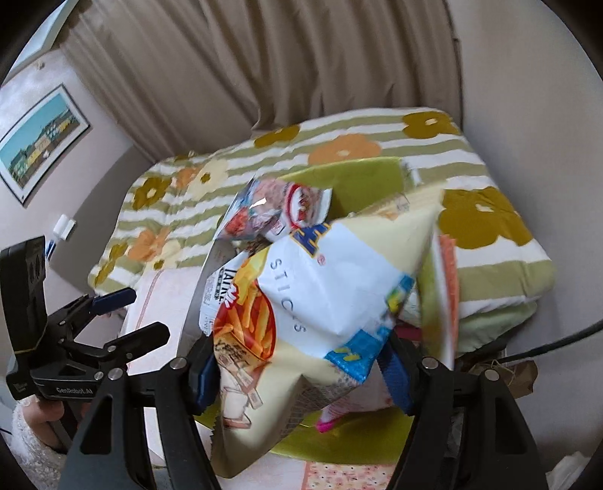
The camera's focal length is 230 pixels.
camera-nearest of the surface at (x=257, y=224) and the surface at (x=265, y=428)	the surface at (x=265, y=428)
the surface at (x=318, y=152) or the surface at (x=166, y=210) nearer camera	the surface at (x=318, y=152)
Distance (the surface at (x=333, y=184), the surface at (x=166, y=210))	45 inches
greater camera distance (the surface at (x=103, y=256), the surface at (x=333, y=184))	the surface at (x=103, y=256)
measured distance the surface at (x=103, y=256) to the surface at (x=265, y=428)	60 inches
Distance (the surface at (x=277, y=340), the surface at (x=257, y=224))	8 inches
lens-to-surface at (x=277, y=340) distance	3 inches
